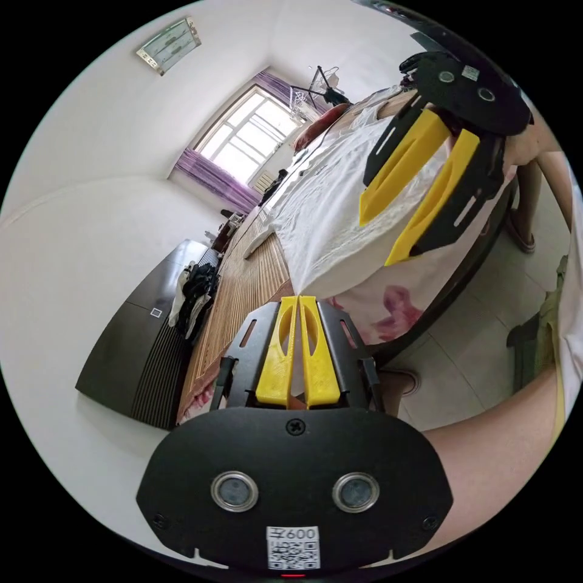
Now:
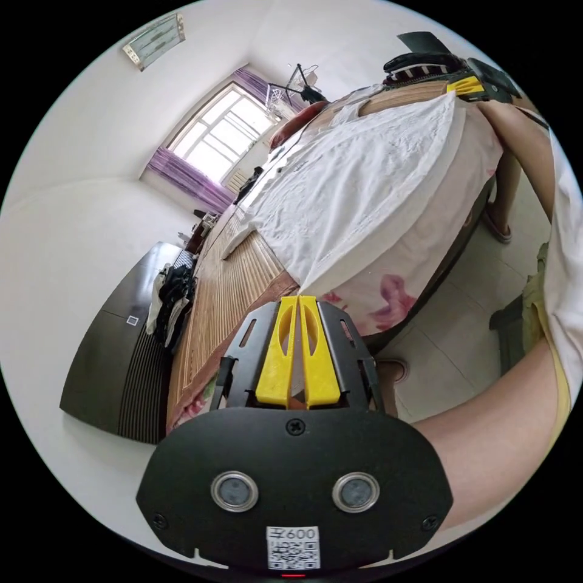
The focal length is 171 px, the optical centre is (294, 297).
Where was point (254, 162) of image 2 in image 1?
[280, 164]
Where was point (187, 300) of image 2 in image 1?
[209, 297]
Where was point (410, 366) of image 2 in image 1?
[422, 379]
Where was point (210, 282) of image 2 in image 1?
[231, 281]
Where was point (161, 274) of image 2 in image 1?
[186, 271]
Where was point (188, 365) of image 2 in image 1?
[203, 357]
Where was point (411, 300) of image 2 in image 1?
[417, 312]
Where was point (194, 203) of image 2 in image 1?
[222, 203]
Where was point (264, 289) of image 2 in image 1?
[274, 292]
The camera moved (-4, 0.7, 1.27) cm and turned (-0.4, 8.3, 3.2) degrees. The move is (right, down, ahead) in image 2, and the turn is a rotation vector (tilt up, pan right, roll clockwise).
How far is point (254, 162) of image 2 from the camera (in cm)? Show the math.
In image 1: (280, 164)
Lens distortion: too large to triangulate
Depth by eye ≈ 338.4 cm
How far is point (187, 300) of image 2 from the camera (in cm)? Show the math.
In image 1: (209, 297)
Lens distortion: too large to triangulate
Depth by eye ≈ 87.9 cm
